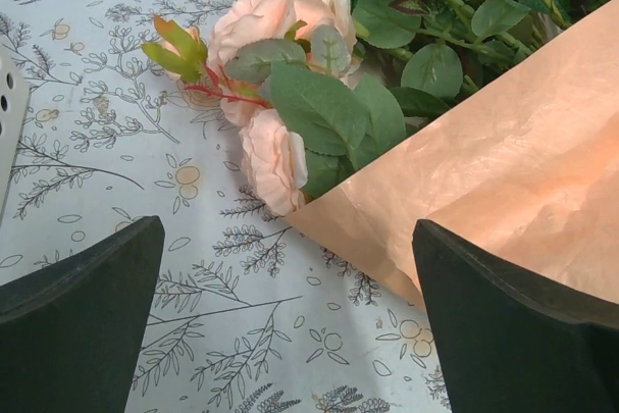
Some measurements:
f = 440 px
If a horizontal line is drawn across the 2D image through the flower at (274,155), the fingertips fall below it.
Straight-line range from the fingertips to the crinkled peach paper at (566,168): 12 centimetres.
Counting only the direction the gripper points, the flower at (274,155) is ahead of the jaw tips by 5 centimetres.
